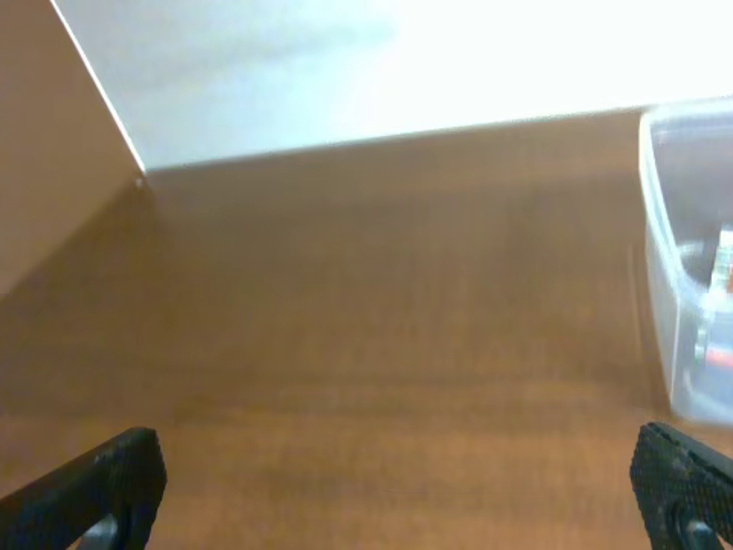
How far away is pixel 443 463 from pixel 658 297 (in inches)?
6.39

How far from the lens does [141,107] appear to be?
0.695 meters

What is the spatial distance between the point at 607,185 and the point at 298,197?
12.69 inches

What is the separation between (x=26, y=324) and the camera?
505 mm

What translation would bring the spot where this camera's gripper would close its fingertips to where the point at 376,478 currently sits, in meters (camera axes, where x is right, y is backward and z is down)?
(0.000, -0.179, 0.079)

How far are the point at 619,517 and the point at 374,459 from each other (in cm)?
12.9

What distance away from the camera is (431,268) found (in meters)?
0.405

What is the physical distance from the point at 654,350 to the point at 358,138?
1.520 ft

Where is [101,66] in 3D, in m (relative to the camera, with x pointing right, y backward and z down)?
(-0.344, -0.668, -0.272)

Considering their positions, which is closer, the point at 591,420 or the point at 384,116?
the point at 591,420

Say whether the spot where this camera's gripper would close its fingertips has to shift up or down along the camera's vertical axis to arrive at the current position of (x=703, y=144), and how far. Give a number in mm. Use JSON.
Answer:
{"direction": "up", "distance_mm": 119}

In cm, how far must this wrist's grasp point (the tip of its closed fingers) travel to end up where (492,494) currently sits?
18.2

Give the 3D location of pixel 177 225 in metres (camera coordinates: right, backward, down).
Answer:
(-0.218, -0.593, -0.058)

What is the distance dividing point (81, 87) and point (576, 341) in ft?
2.259

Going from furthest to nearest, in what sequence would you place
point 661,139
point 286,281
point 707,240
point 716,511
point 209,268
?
point 209,268, point 286,281, point 707,240, point 661,139, point 716,511

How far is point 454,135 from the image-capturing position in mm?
590

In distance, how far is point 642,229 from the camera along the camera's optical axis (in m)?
0.372

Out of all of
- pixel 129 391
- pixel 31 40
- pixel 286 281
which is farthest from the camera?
pixel 31 40

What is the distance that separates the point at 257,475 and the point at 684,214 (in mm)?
337

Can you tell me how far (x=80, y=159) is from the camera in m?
0.667

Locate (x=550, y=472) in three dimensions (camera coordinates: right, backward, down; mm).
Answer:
(95, -248, 102)

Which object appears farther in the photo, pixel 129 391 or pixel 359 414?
pixel 129 391

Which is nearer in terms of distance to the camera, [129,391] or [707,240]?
[707,240]

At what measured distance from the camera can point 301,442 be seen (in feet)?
1.009

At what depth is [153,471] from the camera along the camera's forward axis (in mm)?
95

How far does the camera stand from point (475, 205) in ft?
1.514

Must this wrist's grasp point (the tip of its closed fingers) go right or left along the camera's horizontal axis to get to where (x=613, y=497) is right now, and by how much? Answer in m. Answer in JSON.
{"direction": "right", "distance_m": 0.114}
